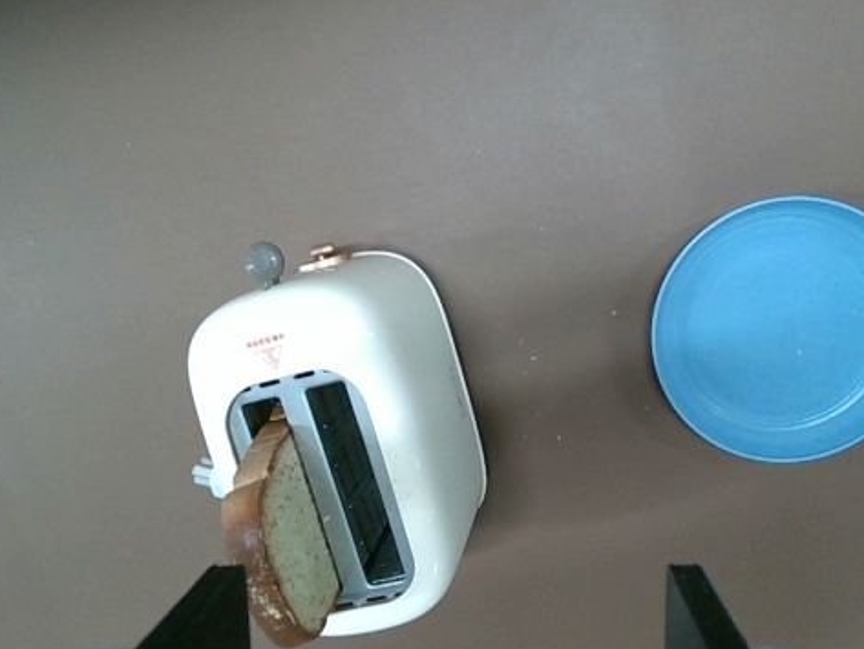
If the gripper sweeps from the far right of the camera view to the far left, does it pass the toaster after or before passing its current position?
After
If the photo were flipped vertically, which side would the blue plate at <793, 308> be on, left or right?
Right
